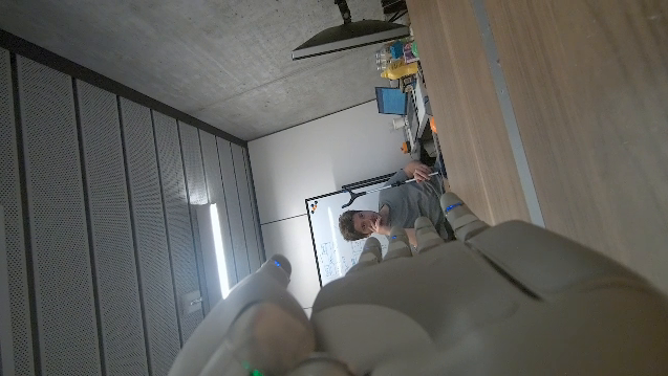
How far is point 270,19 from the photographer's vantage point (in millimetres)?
1239

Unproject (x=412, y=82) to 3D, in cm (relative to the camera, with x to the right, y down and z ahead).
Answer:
(45.2, -55.5, 136.2)

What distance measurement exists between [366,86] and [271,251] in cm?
175.4

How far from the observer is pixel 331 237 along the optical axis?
2.044m

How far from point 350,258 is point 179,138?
1587 millimetres

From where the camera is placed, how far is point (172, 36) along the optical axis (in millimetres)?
1215

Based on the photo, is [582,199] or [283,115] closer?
[582,199]

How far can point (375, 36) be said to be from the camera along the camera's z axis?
736mm

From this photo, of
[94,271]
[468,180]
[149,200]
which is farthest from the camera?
[149,200]

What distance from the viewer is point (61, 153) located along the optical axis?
1100 mm

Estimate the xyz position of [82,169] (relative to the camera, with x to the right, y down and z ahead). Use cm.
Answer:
(-124.5, -8.3, 115.9)

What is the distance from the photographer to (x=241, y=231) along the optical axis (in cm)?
217.6

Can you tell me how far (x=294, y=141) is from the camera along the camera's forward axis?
243.8 cm

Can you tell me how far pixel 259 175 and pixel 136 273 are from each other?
1383 mm

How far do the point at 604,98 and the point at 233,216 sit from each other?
89.23 inches

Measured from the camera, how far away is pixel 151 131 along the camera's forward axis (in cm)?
155.2

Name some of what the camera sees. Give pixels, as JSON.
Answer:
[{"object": "whiteboard", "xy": [339, 236]}]

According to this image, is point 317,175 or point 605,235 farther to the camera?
point 317,175
